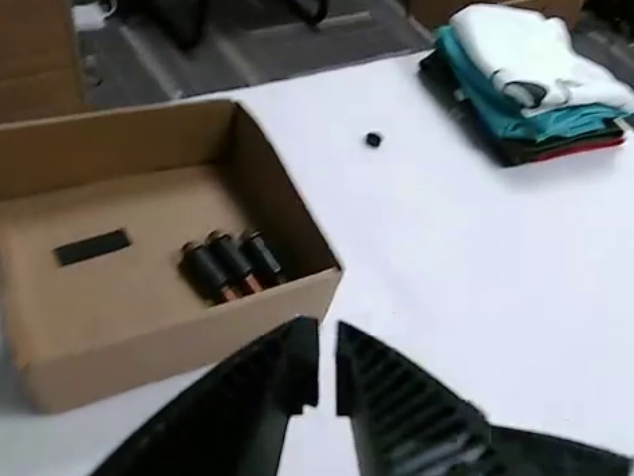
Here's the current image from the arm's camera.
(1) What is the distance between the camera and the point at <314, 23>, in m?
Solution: Approx. 2.176m.
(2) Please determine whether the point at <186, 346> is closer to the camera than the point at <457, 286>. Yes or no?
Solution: Yes.
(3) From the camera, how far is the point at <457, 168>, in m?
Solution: Approx. 0.575m.
